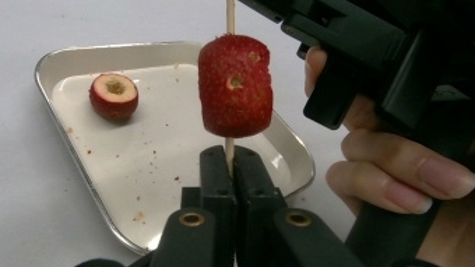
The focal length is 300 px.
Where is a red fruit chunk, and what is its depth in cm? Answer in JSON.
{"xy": [234, 60], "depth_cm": 8.2}
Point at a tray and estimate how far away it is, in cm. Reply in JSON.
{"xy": [134, 157], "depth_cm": 17.9}
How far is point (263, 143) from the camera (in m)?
0.231
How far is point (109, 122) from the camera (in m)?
0.189
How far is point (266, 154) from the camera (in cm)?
22.4
